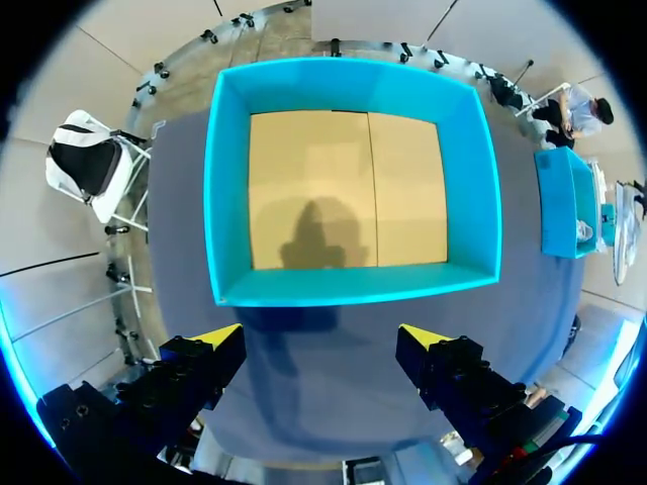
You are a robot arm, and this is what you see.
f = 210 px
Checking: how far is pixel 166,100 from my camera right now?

Approximately 103.8 centimetres.

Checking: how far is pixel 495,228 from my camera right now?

Approximately 22.3 centimetres.

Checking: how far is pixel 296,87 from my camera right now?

Approximately 24.9 centimetres.

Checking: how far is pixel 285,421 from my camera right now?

Approximately 39.3 centimetres.

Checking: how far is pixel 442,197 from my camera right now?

Approximately 34.4 centimetres.

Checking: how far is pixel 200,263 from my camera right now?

Approximately 34.7 centimetres.

